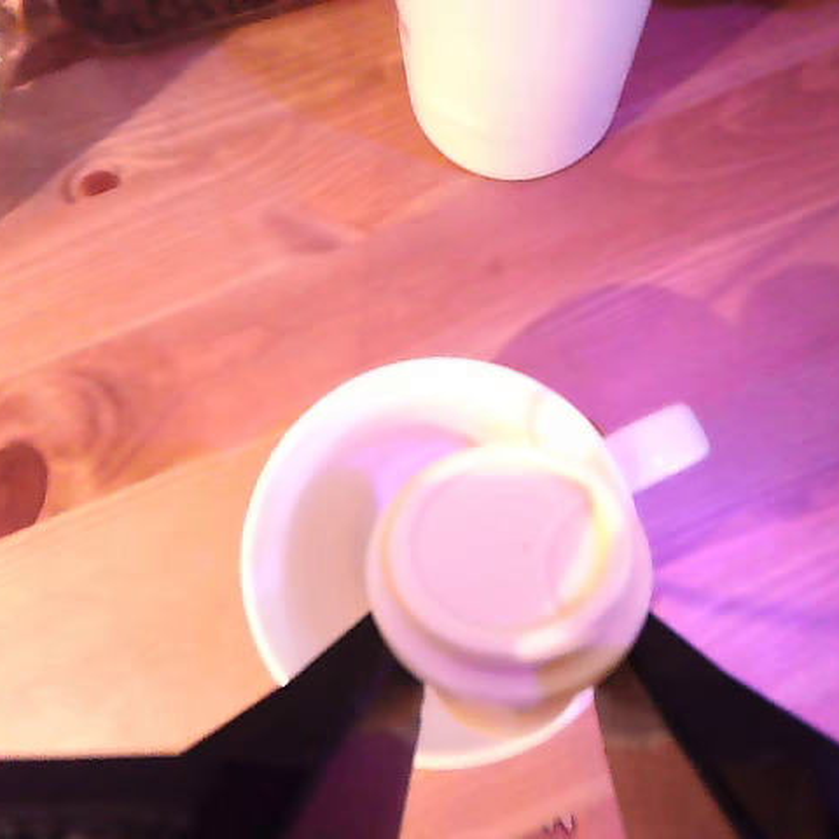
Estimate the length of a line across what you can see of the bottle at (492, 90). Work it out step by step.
Actual size ≈ 6.1 cm
Edges: (409, 90), (621, 90)
Apparent size = 621 - 409 = 212 px
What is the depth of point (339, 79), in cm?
26.1
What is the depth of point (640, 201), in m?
0.254
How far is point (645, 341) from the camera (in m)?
0.248
